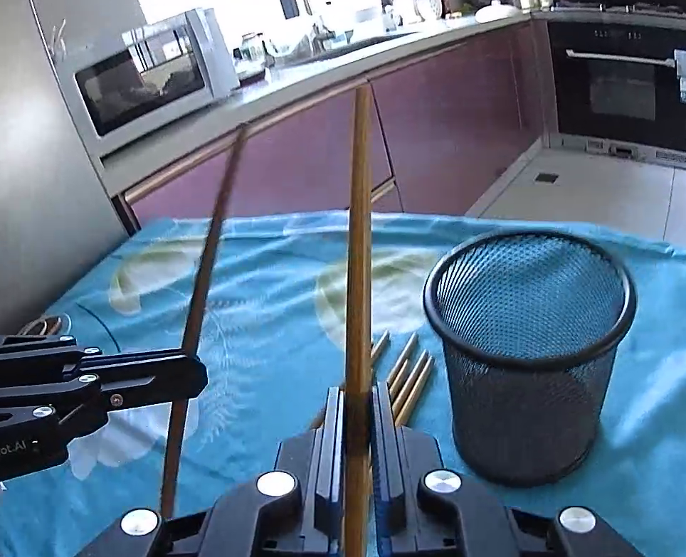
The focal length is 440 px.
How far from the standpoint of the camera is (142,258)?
1.759ft

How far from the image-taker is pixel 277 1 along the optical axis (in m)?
1.599

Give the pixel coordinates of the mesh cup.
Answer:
(529, 356)

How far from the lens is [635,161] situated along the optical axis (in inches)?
73.98

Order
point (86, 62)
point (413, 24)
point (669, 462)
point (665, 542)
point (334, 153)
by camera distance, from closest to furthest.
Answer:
point (665, 542), point (669, 462), point (86, 62), point (334, 153), point (413, 24)

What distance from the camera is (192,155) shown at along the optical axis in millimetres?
805

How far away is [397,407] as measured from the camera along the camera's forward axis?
251 millimetres

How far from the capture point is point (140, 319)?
417 millimetres

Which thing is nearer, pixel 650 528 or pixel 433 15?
pixel 650 528

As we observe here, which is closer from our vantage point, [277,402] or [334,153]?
[277,402]

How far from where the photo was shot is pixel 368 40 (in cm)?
167.5

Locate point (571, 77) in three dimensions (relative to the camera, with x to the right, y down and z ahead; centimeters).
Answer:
(118.7, -106.2, 188.7)

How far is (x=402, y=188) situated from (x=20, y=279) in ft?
3.563

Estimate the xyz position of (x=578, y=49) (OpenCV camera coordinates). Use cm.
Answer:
(118.6, -117.7, 176.2)

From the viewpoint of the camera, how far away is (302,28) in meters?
1.450

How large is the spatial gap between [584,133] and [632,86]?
16.28 inches

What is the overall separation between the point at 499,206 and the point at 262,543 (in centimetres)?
194.4

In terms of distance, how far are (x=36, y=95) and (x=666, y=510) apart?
78.8 centimetres
